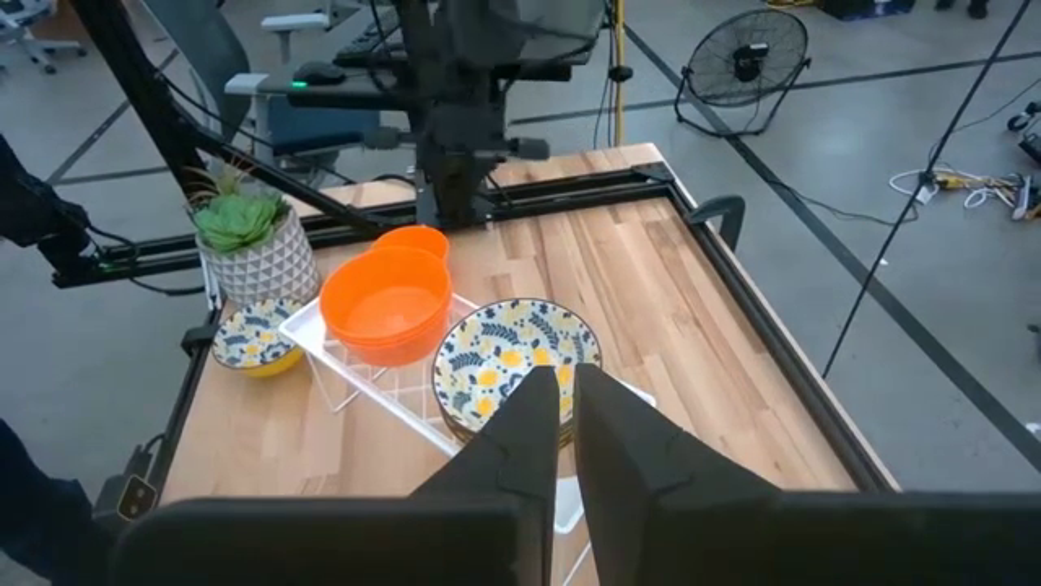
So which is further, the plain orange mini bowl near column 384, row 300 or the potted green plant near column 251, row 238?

the potted green plant

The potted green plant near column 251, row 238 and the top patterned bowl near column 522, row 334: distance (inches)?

around 17 inches

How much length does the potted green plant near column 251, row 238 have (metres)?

around 0.18 metres

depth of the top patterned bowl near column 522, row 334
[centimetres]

around 43 centimetres

